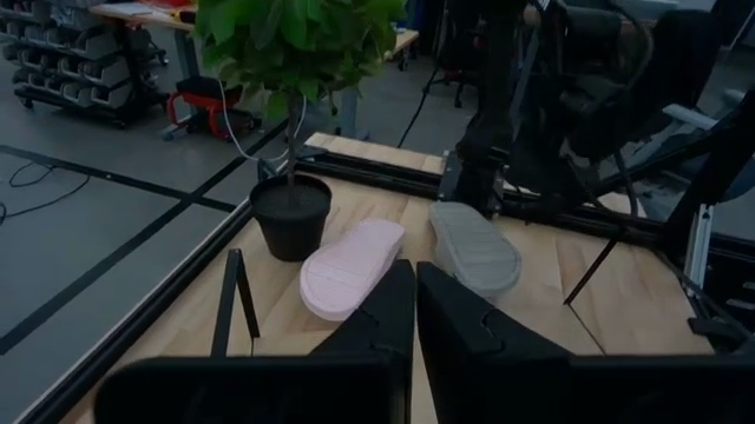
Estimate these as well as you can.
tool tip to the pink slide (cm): 40
